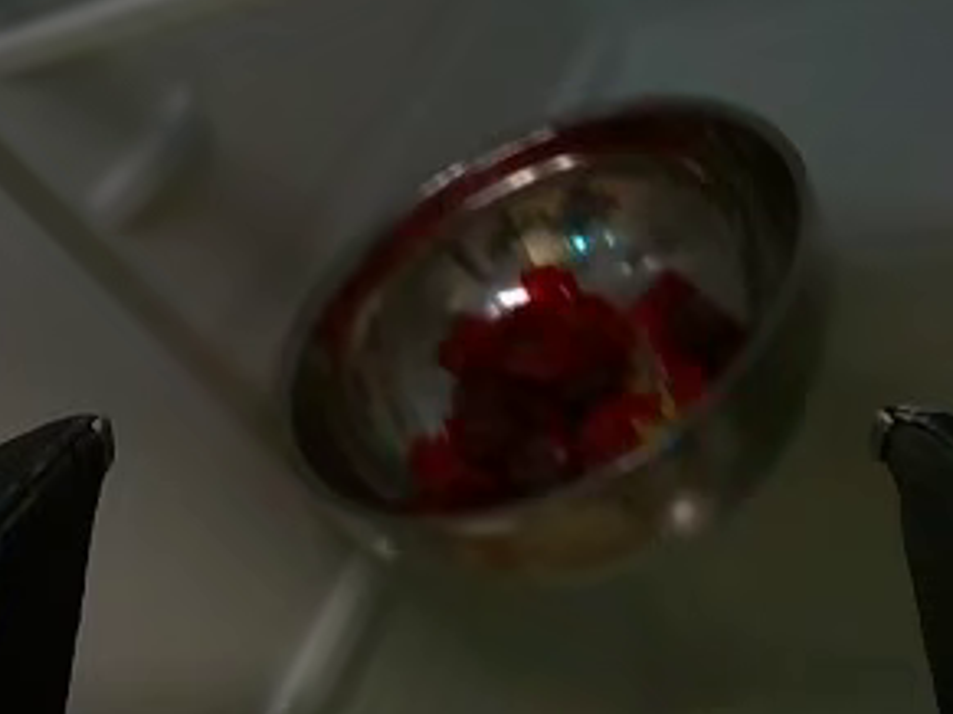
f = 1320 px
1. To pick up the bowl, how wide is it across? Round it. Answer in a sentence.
The span of the bowl from edge to edge is 16 cm.
